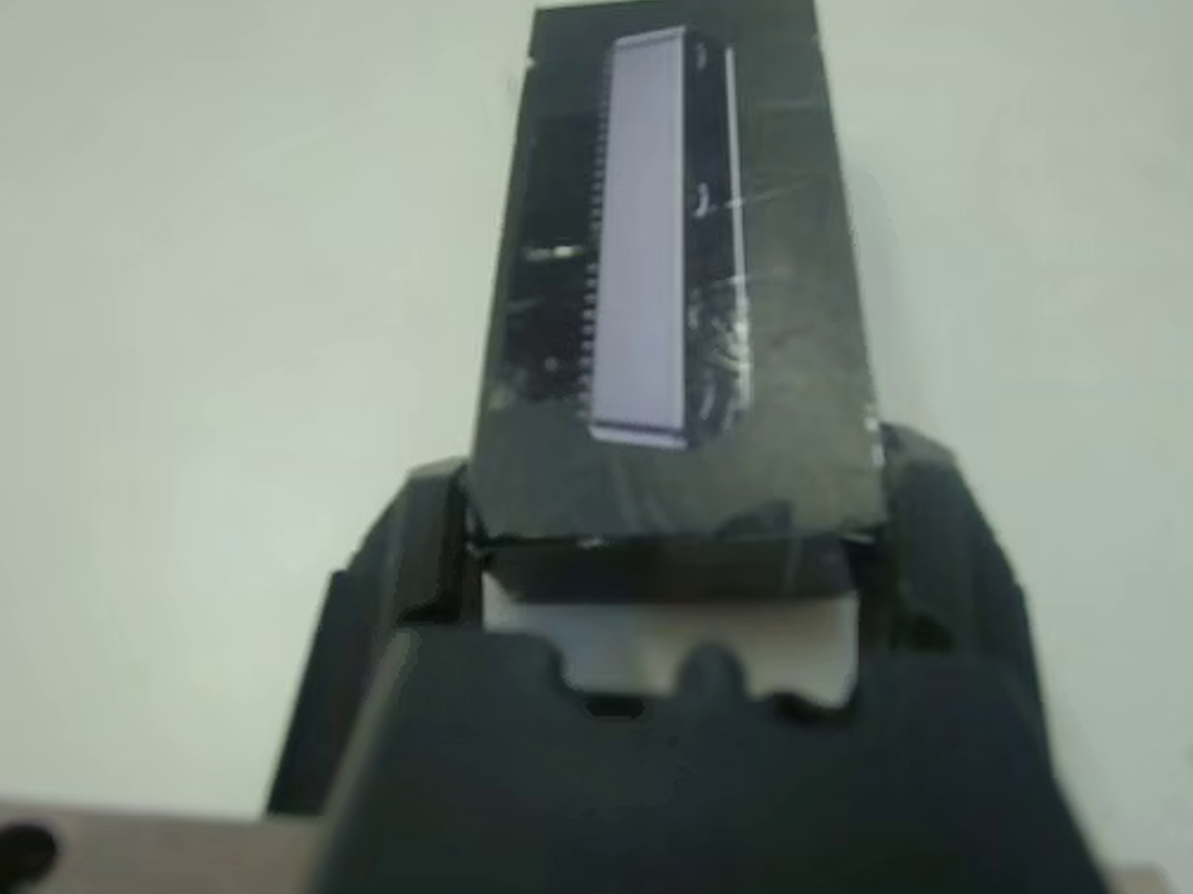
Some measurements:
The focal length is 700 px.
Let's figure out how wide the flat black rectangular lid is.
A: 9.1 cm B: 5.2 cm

B

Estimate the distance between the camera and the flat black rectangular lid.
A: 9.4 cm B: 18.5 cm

A

